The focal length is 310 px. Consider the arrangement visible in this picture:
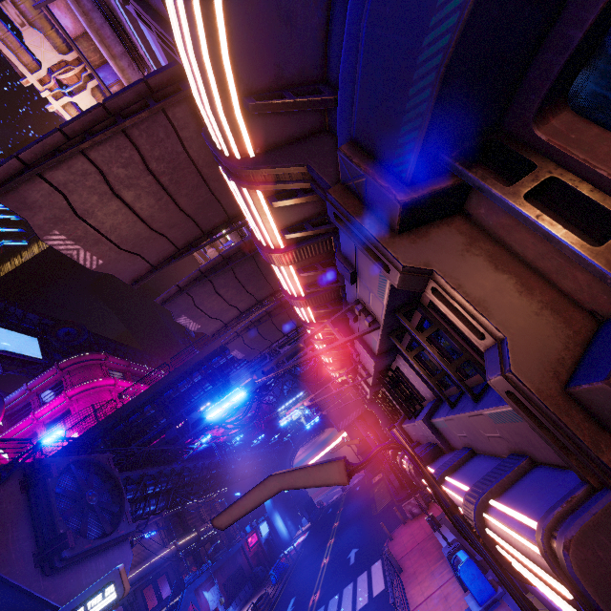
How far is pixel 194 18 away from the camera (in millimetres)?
2254

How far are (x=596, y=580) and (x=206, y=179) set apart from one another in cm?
844

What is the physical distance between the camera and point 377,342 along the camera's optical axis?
609cm

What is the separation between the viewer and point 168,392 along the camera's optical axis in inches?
1071

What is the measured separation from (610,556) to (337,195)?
114 inches

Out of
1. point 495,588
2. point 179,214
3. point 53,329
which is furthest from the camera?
point 53,329

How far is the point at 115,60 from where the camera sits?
26.3ft

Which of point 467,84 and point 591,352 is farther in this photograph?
point 591,352

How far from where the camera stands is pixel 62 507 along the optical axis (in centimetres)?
1314

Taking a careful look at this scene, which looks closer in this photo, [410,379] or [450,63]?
[450,63]

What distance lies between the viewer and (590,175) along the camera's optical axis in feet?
5.57

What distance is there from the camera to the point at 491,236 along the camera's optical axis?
93.5 inches

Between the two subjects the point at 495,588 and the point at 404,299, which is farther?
the point at 495,588

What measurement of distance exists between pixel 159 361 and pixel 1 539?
68.9m

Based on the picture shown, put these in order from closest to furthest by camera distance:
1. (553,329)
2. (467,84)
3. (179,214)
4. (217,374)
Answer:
1. (467,84)
2. (553,329)
3. (179,214)
4. (217,374)

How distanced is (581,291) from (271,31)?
2.93m

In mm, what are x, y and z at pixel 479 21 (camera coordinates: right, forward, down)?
(804, 1410, -1311)

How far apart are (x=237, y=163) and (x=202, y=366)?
27.0m

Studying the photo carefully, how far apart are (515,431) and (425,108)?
3175 millimetres

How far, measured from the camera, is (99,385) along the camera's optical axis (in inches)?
1689

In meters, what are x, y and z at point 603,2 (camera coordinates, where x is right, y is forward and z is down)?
(1.34, 1.37, -1.36)

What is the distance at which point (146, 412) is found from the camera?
88.2 feet

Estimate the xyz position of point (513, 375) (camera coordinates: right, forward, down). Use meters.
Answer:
(1.32, 1.95, 0.45)
